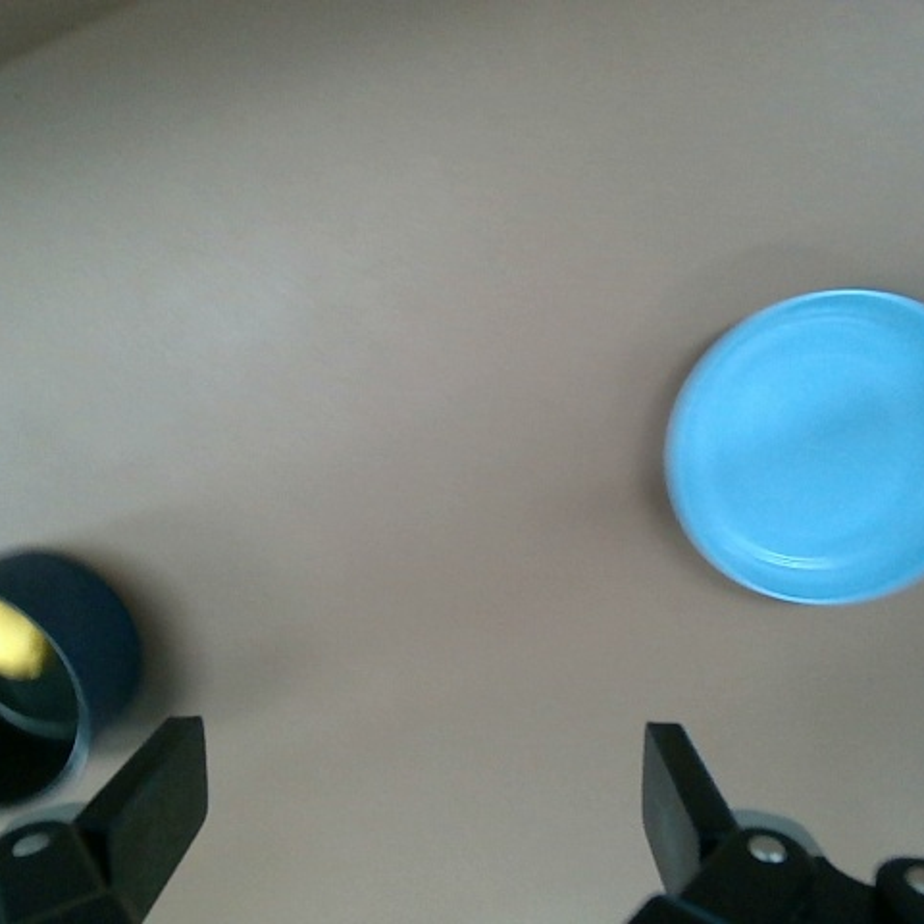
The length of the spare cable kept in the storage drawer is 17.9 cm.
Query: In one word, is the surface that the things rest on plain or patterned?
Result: Plain
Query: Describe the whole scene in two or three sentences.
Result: The view looks down on a mostly empty greyish-beige surface. A round, light blue plate is partly cut off at the right edge, and a dark blue round container with a yellow item in it is partly cut off at the left. Two black gripper fingers come in from the bottom corners.
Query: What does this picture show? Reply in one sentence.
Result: A gripper's two dark fingers reach over a plain surface that holds a light blue plate and a dark blue, cup-like container with something yellow inside.
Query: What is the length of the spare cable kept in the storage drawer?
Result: 17.9 cm
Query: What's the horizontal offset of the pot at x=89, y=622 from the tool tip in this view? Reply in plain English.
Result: Probably 10.1 inches to the left.
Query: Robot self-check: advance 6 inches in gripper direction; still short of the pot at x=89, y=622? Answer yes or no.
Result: Yes
